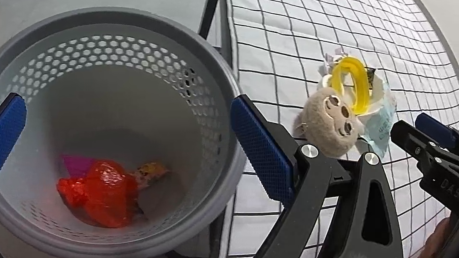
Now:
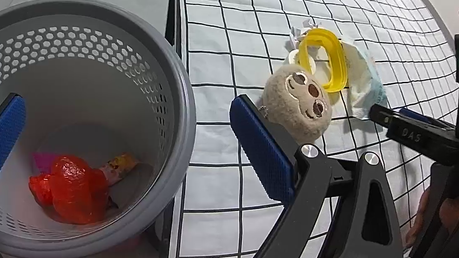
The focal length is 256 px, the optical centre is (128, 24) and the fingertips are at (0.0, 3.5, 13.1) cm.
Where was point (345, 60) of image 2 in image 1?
[368, 86]
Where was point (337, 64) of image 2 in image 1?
[361, 89]
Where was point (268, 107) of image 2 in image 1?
[308, 124]
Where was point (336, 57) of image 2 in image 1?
[361, 83]
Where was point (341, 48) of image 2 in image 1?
[366, 75]
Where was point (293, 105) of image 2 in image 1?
[329, 123]
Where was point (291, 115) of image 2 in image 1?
[327, 132]
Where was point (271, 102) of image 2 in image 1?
[311, 120]
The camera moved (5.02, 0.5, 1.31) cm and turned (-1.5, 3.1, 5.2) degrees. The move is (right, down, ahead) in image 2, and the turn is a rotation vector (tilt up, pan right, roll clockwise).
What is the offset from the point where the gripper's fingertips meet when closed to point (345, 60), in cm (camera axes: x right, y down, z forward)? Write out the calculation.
Match in image 1: (368, 86)
Lens distortion: too large to triangulate
Depth by eye ≈ 21.2 cm
Right of the camera ≈ 24.7 cm
Down from the camera ≈ 4.1 cm
Offset = (right, down, depth) - fingertips = (24.7, 4.1, 21.2) - (0.0, 3.5, 13.1) = (24.7, 0.6, 8.1) cm
Between the fingers? no
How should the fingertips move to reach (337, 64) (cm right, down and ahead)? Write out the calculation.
Match in image 1: (361, 89)
Lens distortion: too large to triangulate
Depth by eye ≈ 21.9 cm
Right of the camera ≈ 24.0 cm
Down from the camera ≈ 4.6 cm
Offset = (right, down, depth) - fingertips = (24.0, 4.6, 21.9) - (0.0, 3.5, 13.1) = (24.0, 1.1, 8.8) cm
Between the fingers? no
